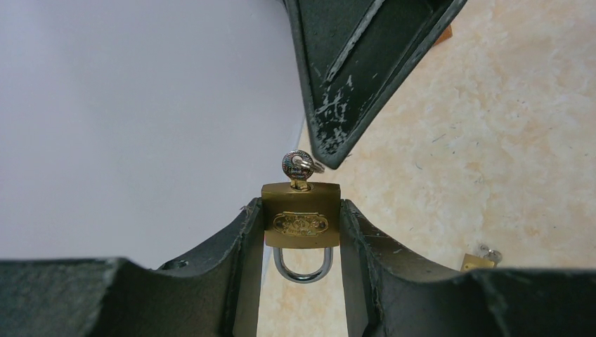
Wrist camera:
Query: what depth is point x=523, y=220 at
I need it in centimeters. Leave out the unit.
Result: 36.1
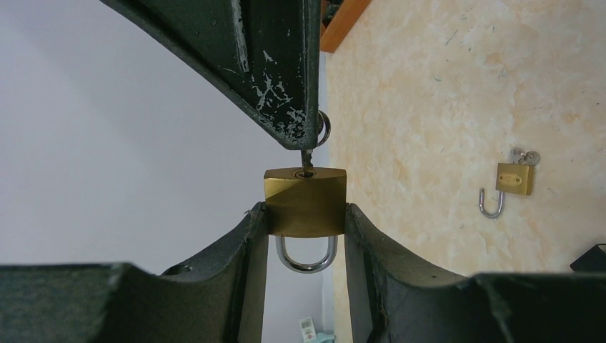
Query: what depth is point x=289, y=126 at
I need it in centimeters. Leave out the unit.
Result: 11.2
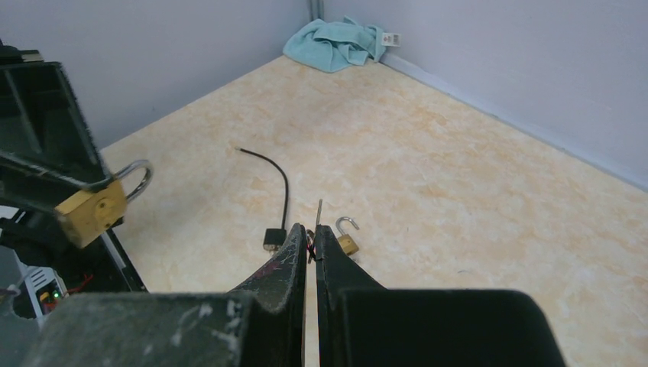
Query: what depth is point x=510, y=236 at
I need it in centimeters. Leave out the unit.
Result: 51.9
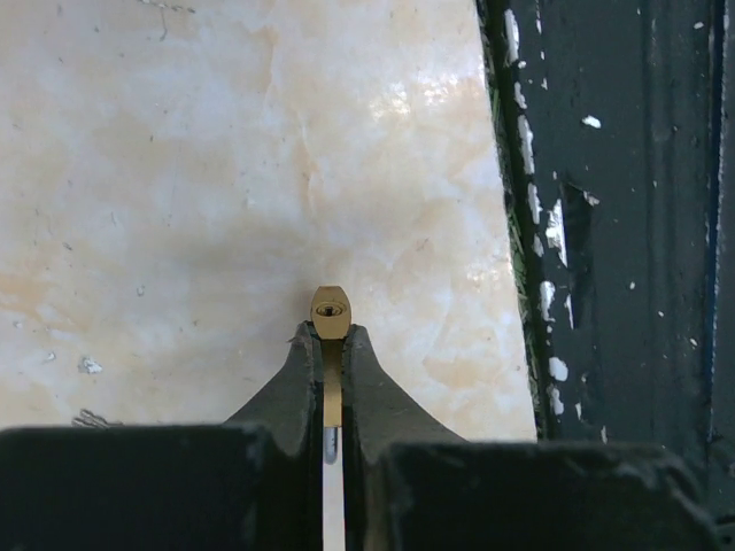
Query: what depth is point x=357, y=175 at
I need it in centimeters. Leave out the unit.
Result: 16.6
